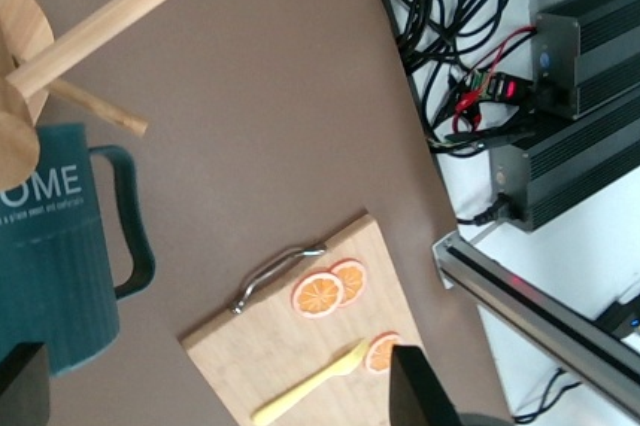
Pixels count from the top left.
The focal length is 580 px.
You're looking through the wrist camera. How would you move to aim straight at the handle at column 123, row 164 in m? Left by 0.062 metres; up by 0.046 metres.
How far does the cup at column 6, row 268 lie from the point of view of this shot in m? About 0.212 metres.
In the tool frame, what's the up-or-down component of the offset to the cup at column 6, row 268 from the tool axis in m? Up by 0.018 metres.
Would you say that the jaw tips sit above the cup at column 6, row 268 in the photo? No.
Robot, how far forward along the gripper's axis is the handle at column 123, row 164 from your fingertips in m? About 0.155 metres.
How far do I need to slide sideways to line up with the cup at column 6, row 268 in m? Left by 0.081 metres.
